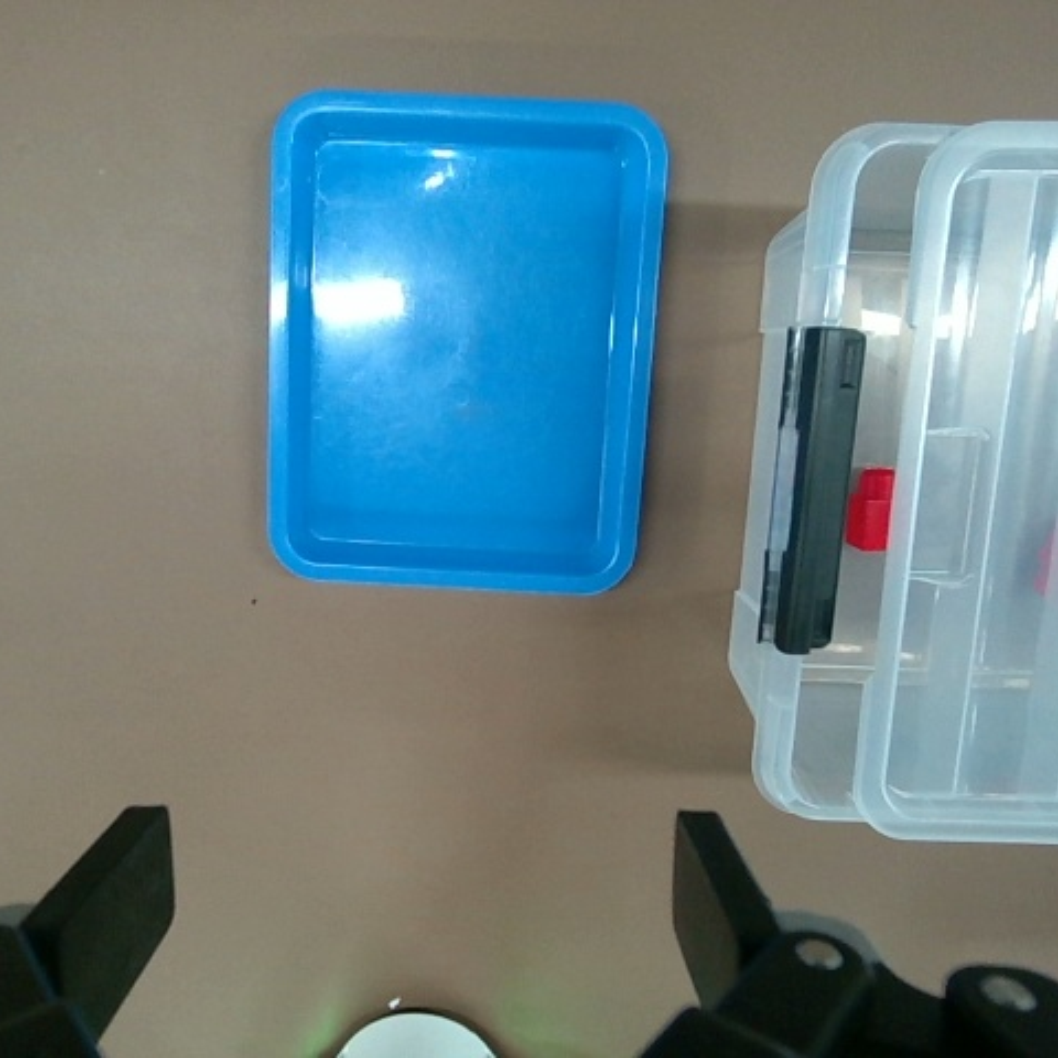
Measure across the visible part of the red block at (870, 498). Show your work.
Real span ≈ 6.0 cm
Edges: (865, 552), (874, 469)
Span in the image = √((874 - 865)² + (552 - 469)²) = 83 px
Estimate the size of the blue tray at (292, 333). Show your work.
Real span ≈ 32.9 cm
Edges: (455, 586), (472, 97)
Span in the image = √((472 - 455)² + (586 - 97)²) = 489 px
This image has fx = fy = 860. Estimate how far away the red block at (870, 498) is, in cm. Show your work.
Distance = focal length × real span / span in the image = 860 × 6.0 / 83 = 62.2 cm
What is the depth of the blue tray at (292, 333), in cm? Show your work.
Distance = focal length × real span / span in the image = 860 × 32.9 / 489 = 57.9 cm
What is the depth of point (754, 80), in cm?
57.3
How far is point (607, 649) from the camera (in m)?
0.655
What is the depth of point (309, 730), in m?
0.673
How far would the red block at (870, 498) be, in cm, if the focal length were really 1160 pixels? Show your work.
Distance = focal length × real span / span in the image = 1160 × 6.0 / 83 = 83.9 cm
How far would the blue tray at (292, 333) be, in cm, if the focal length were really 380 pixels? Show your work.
Distance = focal length × real span / span in the image = 380 × 32.9 / 489 = 25.6 cm
